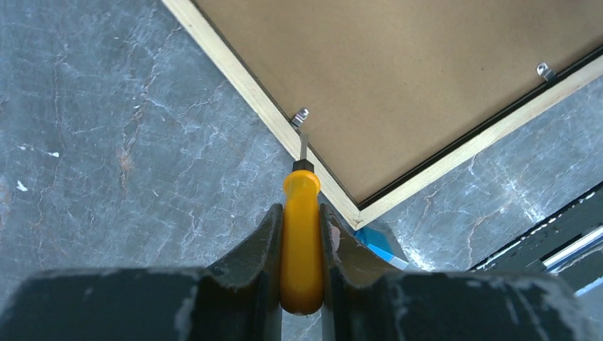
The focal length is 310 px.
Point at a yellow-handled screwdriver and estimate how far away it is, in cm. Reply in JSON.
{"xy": [302, 249], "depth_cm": 10.9}
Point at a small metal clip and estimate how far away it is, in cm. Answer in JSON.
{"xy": [545, 71], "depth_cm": 24.2}
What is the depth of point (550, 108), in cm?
26.7
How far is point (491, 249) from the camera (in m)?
0.33
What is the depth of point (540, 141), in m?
0.28
